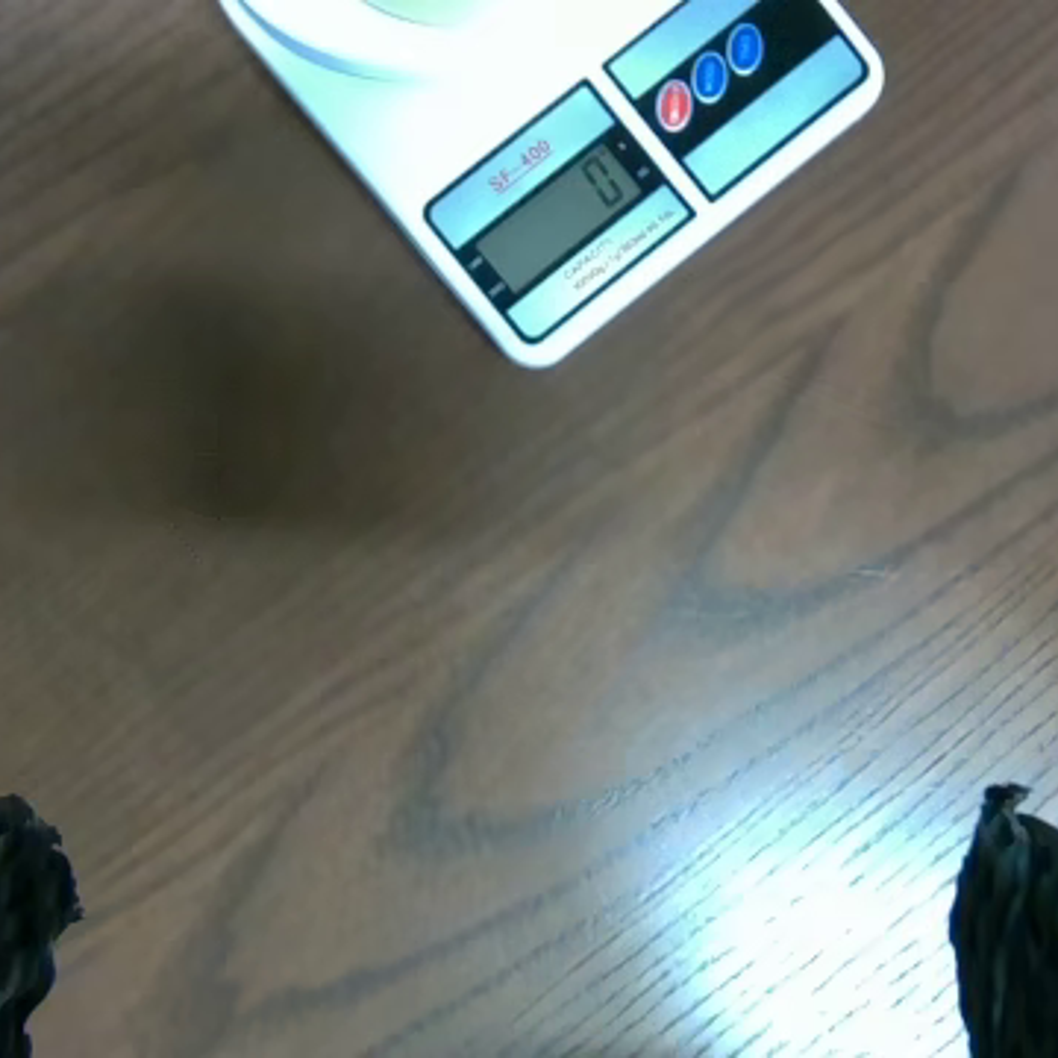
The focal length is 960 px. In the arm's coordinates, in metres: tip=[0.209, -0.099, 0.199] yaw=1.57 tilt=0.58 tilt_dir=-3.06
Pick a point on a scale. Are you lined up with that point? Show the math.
Scale: at (562, 130)
Spot straight below the gripper: (543, 715)
Offset right in the image ≈ 0.005 m
Offset up in the image ≈ 0.181 m
Image right, in the arm's axes = (cos(yaw), sin(yaw)) = (cos(1.57), sin(1.57)) = (0.001, 1.000)
Image up, in the arm's axes = (-sin(yaw), cos(yaw)) = (-1.000, 0.001)
Move = offset right × image right + offset up × image up = 0.005 × (0.001, 1.000) + 0.181 × (-1.000, 0.001) = (-0.181, 0.005) m
New position = tip + move = (0.209, -0.099) + (-0.181, 0.005) = (0.028, -0.094) m
Distance to move = √((-0.181)² + 0.005²) = 0.181 m
Lined up (within 0.02 m)? 0.181 ≥ 0.02, so no
